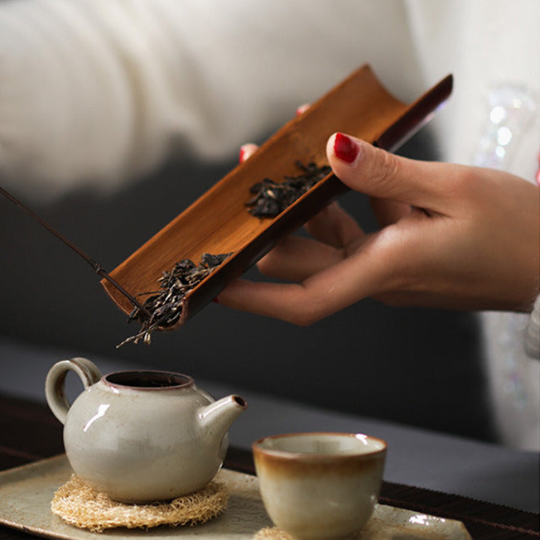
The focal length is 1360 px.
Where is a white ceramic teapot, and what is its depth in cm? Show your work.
Location: (142, 430)
Edges: (49, 405), (224, 453)
Size in pixels = √((224 − 49)² + (453 − 405)²) = 181 px
Physical size ≈ 9.0 cm
Distance = focal length × physical size ÷ size in pixels = 1360 × 9.0 ÷ 181 = 67.6 cm
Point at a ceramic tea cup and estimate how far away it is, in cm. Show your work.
Location: (320, 484)
Edges: (259, 479), (378, 489)
Size in pixels = √((378 − 259)² + (489 − 479)²) = 119 px
Physical size ≈ 5.4 cm
Distance = focal length × physical size ÷ size in pixels = 1360 × 5.4 ÷ 119 = 61.7 cm
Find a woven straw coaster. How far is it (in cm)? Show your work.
Location: (135, 515)
Edges: (50, 507), (224, 507)
Size in pixels = 224 − 50 = 174 px
Physical size ≈ 8.6 cm
Distance = focal length × physical size ÷ size in pixels = 1360 × 8.6 ÷ 174 = 67.2 cm
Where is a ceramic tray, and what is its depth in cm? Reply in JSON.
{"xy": [214, 538], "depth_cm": 65.3}
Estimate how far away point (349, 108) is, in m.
0.933
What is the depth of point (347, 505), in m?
0.608
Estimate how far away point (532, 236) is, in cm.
77.8
